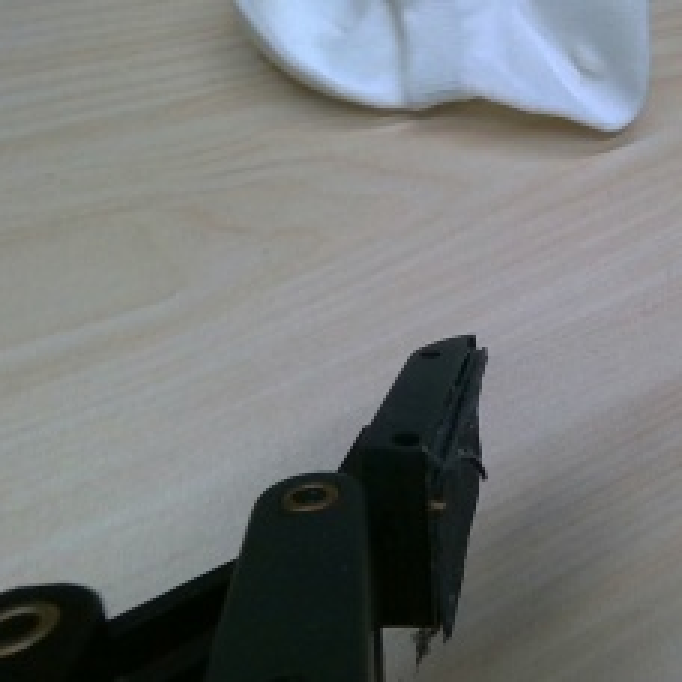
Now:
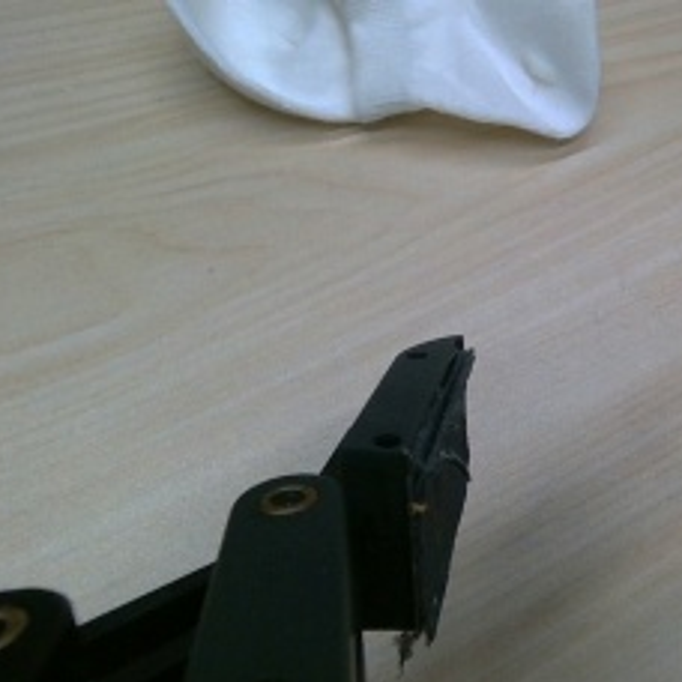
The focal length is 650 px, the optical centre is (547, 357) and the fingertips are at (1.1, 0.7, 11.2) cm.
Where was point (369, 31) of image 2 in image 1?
[421, 19]
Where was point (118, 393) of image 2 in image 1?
[177, 370]
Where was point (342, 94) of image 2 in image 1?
[393, 80]
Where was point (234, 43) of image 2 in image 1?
[288, 27]
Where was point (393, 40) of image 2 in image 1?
[444, 28]
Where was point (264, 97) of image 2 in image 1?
[317, 81]
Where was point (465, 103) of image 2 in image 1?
[516, 92]
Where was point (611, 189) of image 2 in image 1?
[659, 183]
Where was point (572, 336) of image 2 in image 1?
[622, 326]
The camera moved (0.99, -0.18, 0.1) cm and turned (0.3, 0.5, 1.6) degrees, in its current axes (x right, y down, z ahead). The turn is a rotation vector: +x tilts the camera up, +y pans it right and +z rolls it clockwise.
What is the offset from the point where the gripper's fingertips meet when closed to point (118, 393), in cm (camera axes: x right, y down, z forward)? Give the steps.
Match in image 1: (177, 370)
Lens distortion: small
Corrected for the turn = (177, 370) rotated by (-0.3, -0.5, -1.6) degrees = (170, 384)
Shift in x = 170 - 118 = 52 px
Pixels from centre = 170 - 547 = -377 px
Depth = (focal length · move right - pixels from centre · move ahead) / shift = (650 · 0.99 - (-377) · 0.1) / 52 = (643.5 - (-37.7)) / 52 = 681.2 / 52 = 13.1 cm
Right of the camera = (x - centre x) · depth / focal length = (118 - 547) · 13.1 / 650 = -8.6 cm
Down from the camera = (y - centre y) · depth / focal length = (393 - 357) · 13.1 / 650 = 0.7 cm
From the fingertips = (right, down, depth) - fingertips = (-8.6, 0.7, 13.1) - (1.1, 0.7, 11.2) = (-9.7, 0.0, 1.9) cm
Is that point where the fingertips would close? no
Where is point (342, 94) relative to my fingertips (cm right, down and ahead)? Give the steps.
Match in image 1: (393, 80)
Lens distortion: small
Corrected for the turn = (393, 80) rotated by (-0.3, -0.5, -1.6) degrees = (380, 88)
Shift in x = 380 - 342 = 38 px
Pixels from centre = 380 - 547 = -167 px
Depth = (focal length · move right - pixels from centre · move ahead) / shift = (650 · 0.99 - (-167) · 0.1) / 38 = (643.5 - (-16.7)) / 38 = 660.2 / 38 = 17.4 cm
Right of the camera = (x - centre x) · depth / focal length = (342 - 547) · 17.4 / 650 = -5.5 cm
Down from the camera = (y - centre y) · depth / focal length = (94 - 357) · 17.4 / 650 = -7.0 cm
From the fingertips = (right, down, depth) - fingertips = (-5.5, -7.0, 17.4) - (1.1, 0.7, 11.2) = (-6.6, -7.7, 6.2) cm
Is that point where the fingertips would close? no
